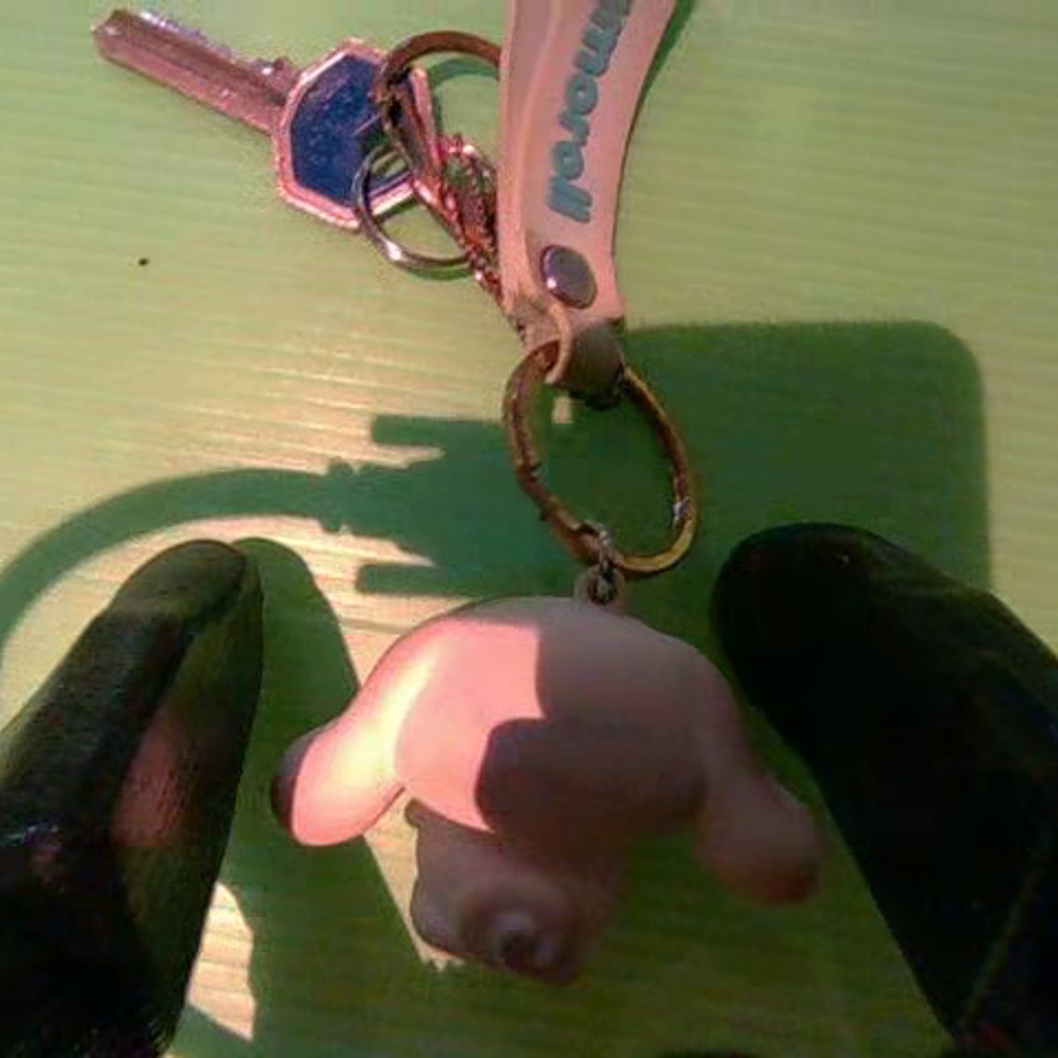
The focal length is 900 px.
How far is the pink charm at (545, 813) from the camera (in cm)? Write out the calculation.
Physical span ≈ 3.4 cm
Edge pixels: (473, 605), (590, 942)
Span in the image = √((590 - 473)² + (942 - 605)²) = 357 px
Distance from the camera = focal length · physical span / span in the image = 900 · 3.4 / 357 = 8.6 cm
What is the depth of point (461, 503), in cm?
10.9
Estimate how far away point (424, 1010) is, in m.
0.100
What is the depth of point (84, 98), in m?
0.114
